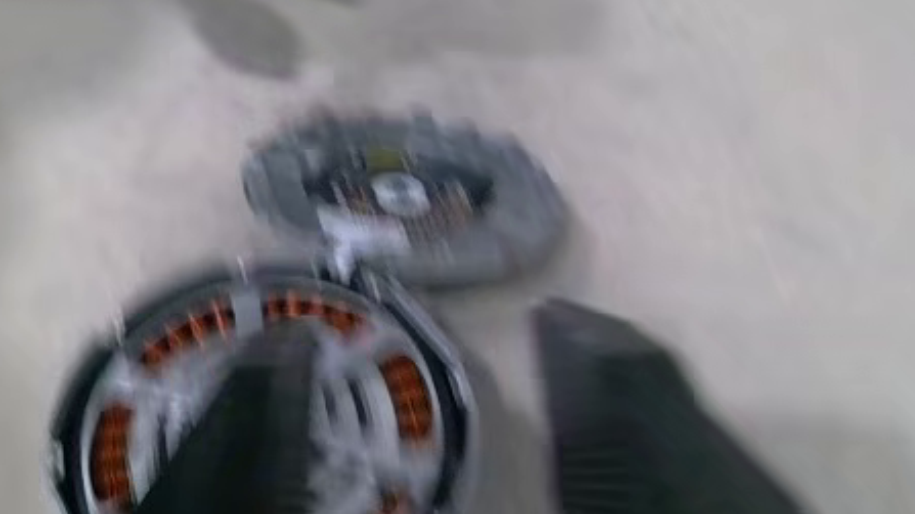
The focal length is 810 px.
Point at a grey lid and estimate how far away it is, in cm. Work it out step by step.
Location: (432, 203)
Opposite edges: (251, 155), (560, 236)
Span in pixels = √((560 - 251)² + (236 - 155)²) = 319 px
Real span ≈ 10.0 cm
Depth = focal length × real span / span in pixels = 810 × 10.0 / 319 = 25.4 cm
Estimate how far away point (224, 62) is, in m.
0.311
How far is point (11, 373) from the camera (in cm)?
22.6
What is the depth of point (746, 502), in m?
0.065
